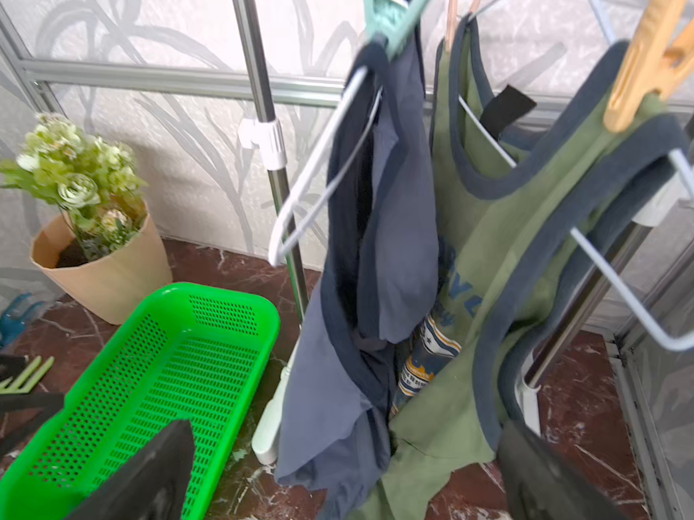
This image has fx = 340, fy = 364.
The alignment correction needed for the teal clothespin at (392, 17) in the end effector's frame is 0.020 m to the right and 0.105 m up.
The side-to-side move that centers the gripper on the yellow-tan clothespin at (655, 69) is 0.126 m to the right.
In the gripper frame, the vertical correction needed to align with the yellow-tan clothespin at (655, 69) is 0.086 m up.
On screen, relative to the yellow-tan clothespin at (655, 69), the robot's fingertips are lower.
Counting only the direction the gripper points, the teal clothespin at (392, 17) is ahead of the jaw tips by 0.109 m.
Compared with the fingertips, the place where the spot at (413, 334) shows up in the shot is higher.
